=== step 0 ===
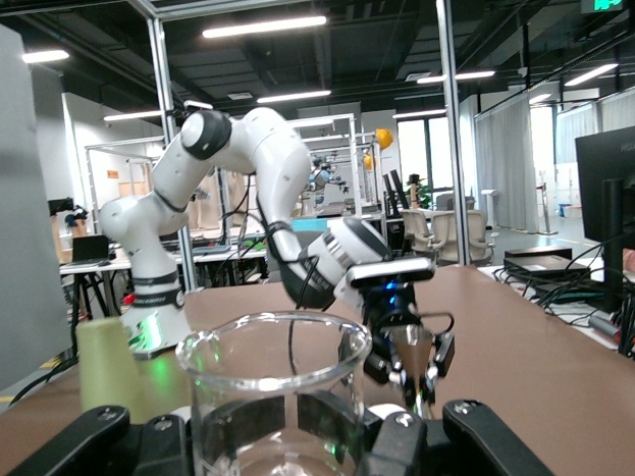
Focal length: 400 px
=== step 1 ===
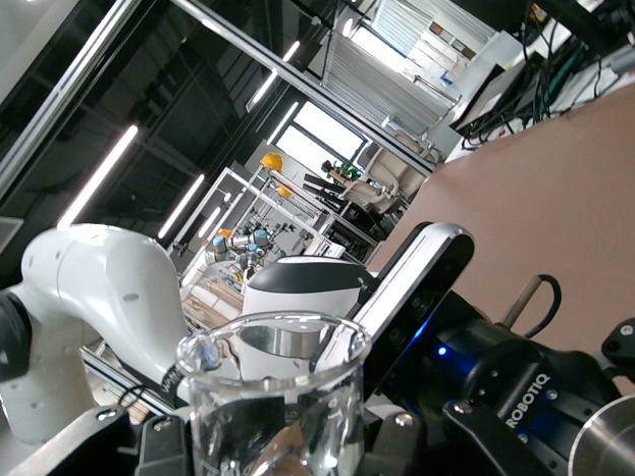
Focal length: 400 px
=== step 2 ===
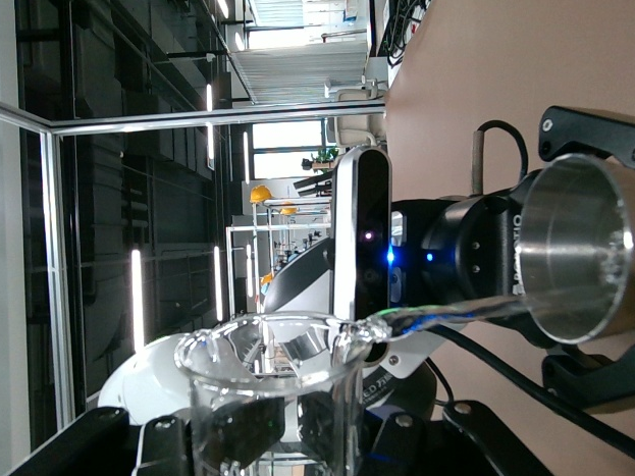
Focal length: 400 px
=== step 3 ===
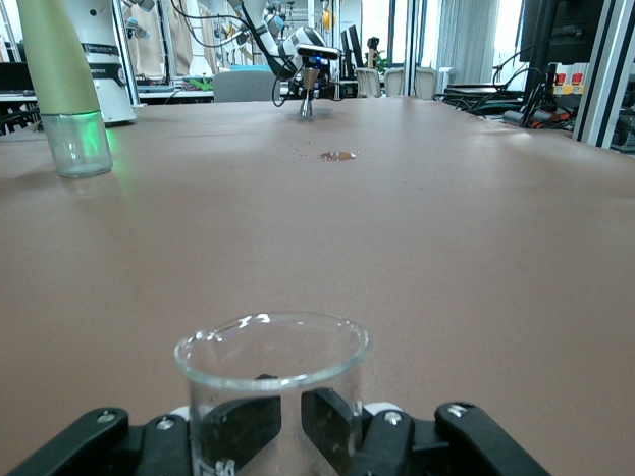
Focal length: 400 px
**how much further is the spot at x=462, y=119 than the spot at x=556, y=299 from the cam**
approximately 0.769 m

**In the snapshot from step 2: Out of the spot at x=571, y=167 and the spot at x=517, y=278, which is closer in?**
the spot at x=571, y=167

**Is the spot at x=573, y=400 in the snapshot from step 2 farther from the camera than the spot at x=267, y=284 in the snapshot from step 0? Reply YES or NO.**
NO

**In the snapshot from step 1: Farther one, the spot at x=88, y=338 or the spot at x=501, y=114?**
the spot at x=501, y=114

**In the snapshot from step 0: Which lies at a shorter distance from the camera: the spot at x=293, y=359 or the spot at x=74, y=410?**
the spot at x=293, y=359

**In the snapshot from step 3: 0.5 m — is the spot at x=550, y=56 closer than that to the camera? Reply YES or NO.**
NO

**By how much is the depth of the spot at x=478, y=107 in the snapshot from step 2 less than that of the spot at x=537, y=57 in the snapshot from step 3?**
0.501 m

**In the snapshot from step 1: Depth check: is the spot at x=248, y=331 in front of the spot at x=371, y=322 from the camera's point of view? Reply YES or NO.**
YES

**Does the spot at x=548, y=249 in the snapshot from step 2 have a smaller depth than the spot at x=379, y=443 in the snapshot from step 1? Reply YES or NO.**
NO

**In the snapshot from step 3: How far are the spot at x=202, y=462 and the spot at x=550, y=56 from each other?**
approximately 1.344 m

